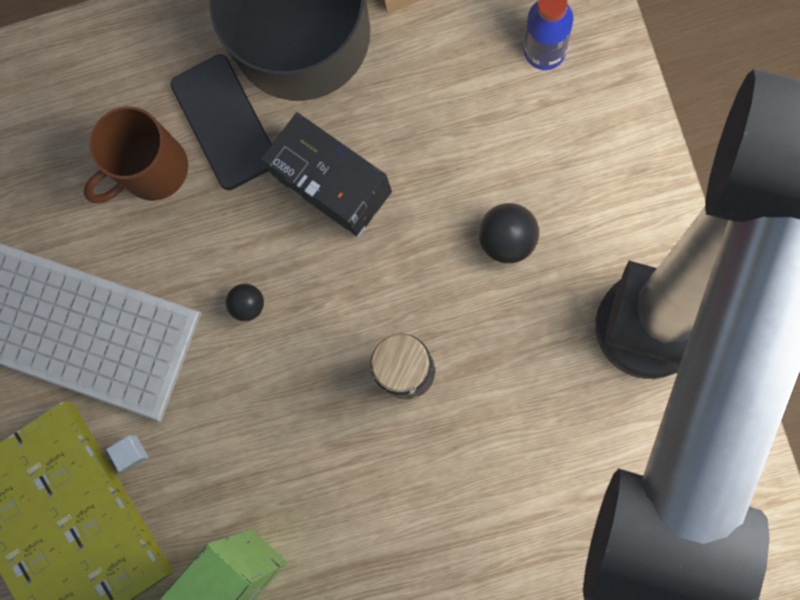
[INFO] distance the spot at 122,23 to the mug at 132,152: 16.2 cm
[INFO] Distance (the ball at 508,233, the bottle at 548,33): 21.5 cm
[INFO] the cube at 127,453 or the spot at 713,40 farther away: the spot at 713,40
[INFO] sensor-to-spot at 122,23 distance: 125.2 cm
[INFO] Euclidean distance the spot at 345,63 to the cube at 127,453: 49.3 cm
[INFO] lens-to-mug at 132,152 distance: 122.3 cm
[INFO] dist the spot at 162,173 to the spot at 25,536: 42.3 cm
